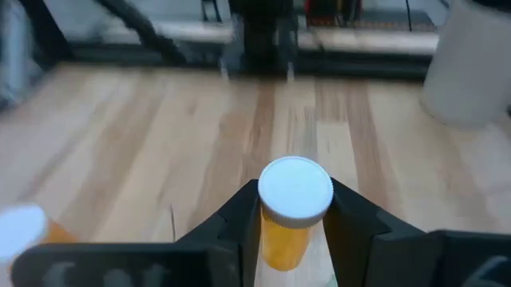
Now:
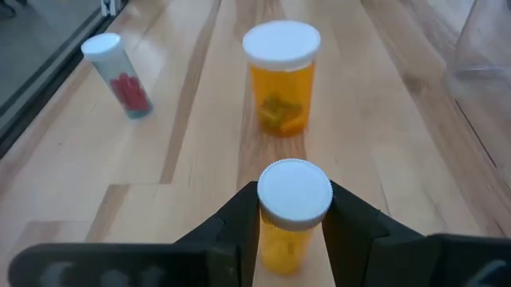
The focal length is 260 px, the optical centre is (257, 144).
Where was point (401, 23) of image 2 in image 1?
[233, 162]
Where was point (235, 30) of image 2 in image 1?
[96, 142]
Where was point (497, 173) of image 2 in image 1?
out of view
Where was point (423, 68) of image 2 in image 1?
hidden
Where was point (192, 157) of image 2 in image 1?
out of view
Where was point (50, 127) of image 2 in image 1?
out of view
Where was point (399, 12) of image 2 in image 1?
[241, 148]
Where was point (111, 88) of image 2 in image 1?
out of view
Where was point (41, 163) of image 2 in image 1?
out of view
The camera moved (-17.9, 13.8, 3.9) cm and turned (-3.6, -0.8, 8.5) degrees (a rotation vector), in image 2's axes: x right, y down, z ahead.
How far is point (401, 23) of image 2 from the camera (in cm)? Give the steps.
In image 1: (233, 162)
Lens distortion: small
With the camera's turn undone = (233, 162) rotated by (3.6, 0.8, -8.5) degrees = (238, 149)
Disparity in x = 238 - 401 = -163 px
Pixels from centre = 238 - 257 = -19 px
Depth = (focal length × move right - pixels from centre × move ahead) / disparity = (260 × (-17.9) - (-19) × 3.9) / (-163) = (-4654 - (-74.1)) / (-163) = -4579.9 / (-163) = 28.1 cm
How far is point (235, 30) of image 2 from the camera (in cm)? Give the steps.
In image 1: (96, 142)
Lens distortion: small
With the camera's turn undone = (96, 142) rotated by (3.6, 0.8, -8.5) degrees = (101, 149)
Disparity in x = 101 - 235 = -134 px
Pixels from centre = 101 - 257 = -156 px
Depth = (focal length × move right - pixels from centre × move ahead) / disparity = (260 × (-17.9) - (-156) × 3.9) / (-134) = (-4654 - (-608.4)) / (-134) = -4045.6 / (-134) = 30.2 cm
